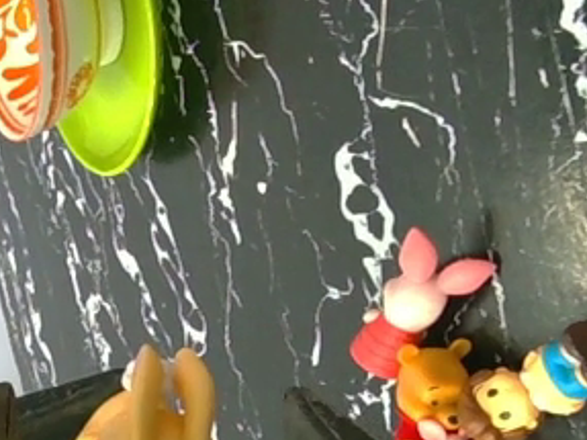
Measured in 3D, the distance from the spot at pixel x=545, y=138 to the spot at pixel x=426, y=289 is 5.7 centimeters.
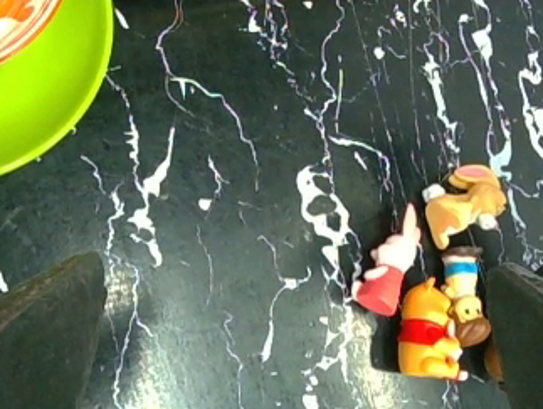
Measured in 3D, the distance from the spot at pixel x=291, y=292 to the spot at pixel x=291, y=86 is 10.6 centimeters.
